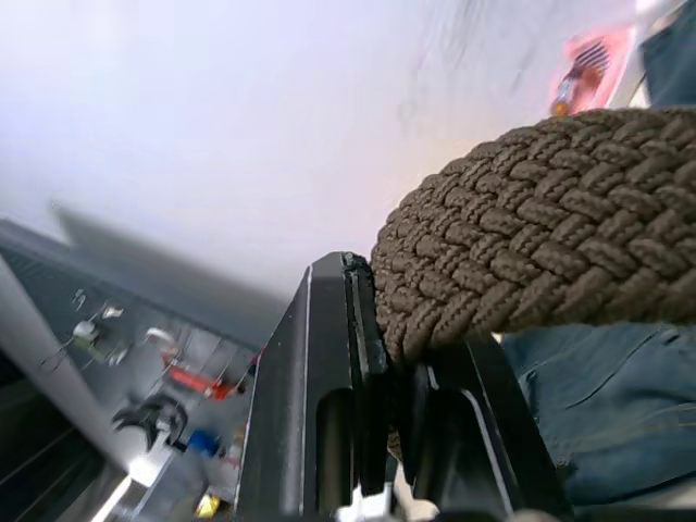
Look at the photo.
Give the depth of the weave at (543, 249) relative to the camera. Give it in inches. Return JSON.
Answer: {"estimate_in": 2.3}
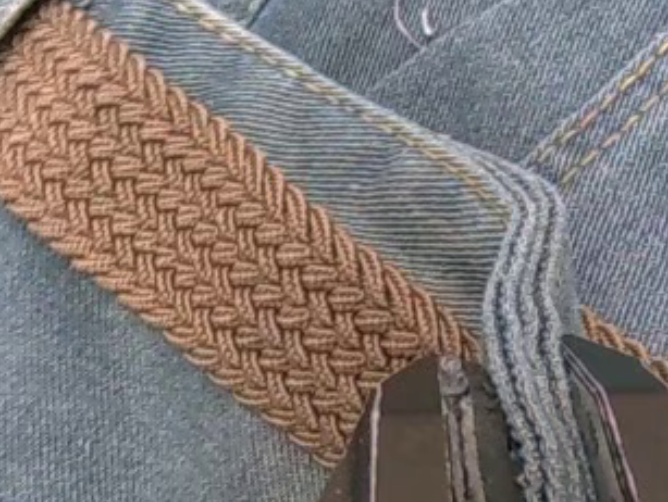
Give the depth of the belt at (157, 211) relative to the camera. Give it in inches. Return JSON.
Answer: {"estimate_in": 4.7}
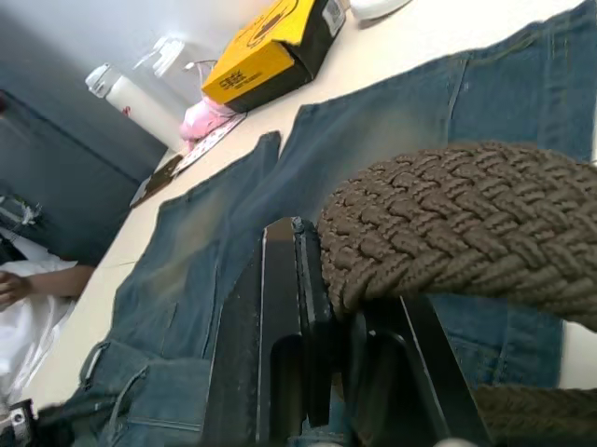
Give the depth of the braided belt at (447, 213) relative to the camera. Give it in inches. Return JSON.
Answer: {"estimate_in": 2.3}
